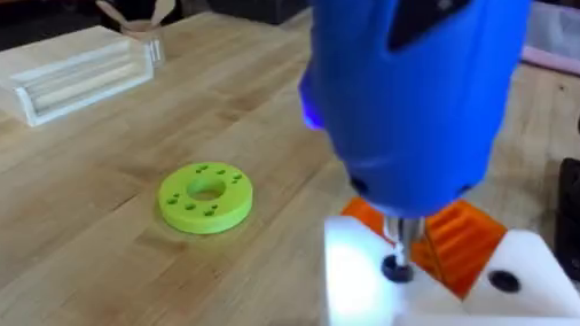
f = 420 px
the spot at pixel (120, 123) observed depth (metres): 0.533
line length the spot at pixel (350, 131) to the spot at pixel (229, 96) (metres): 0.522
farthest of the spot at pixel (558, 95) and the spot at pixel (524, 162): spot at pixel (558, 95)
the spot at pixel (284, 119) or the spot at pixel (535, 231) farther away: spot at pixel (284, 119)
